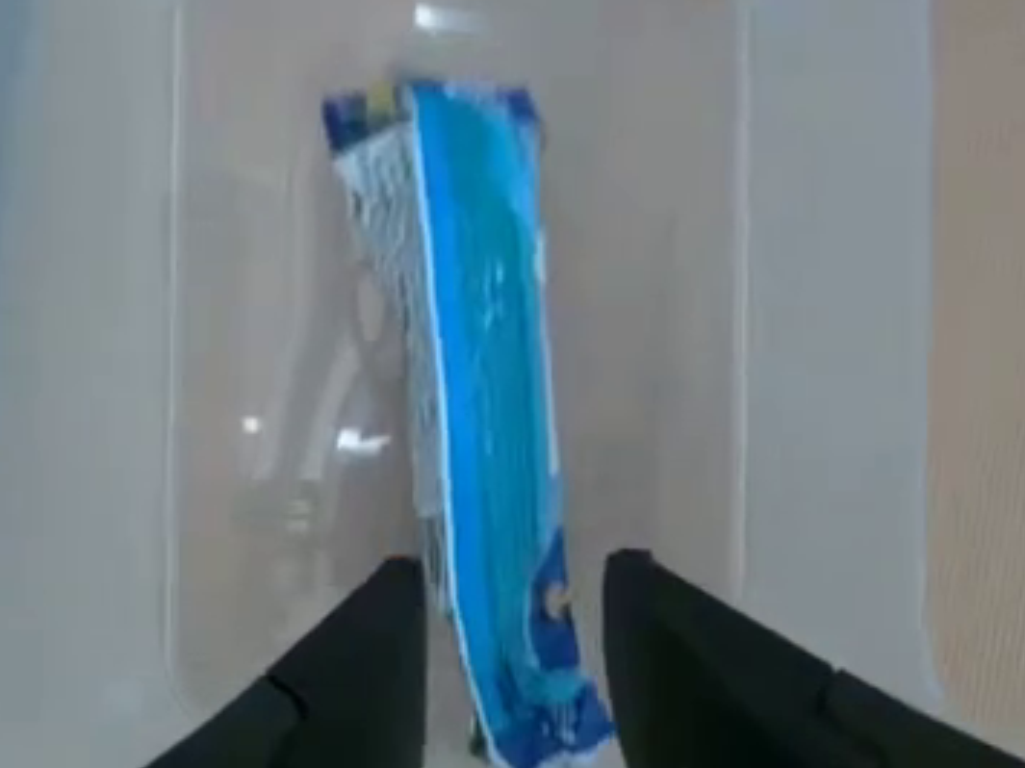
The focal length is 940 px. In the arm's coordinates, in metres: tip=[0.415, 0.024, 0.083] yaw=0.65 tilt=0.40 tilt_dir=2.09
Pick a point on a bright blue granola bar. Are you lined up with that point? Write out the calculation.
Bright blue granola bar: at (474, 385)
Where the gripper would land: (450, 532)
Gap right in the image ≈ -0.001 m
Gap up in the image ≈ 0.026 m
Image right, in the arm's axes = (cos(yaw), sin(yaw)) = (cos(0.65), sin(0.65)) = (0.796, 0.605)
Image up, in the arm's axes = (-sin(yaw), cos(yaw)) = (-0.605, 0.796)
Move = gap right × image right + gap up × image up = -0.001 × (0.796, 0.605) + 0.026 × (-0.605, 0.796) = (-0.017, 0.020) m
New position = tip + move = (0.415, 0.024) + (-0.017, 0.020) = (0.398, 0.044) m
Distance to move = √((-0.017)² + 0.020²) = 0.026 m
Lined up (within 0.02 m)? 0.026 ≥ 0.02, so no
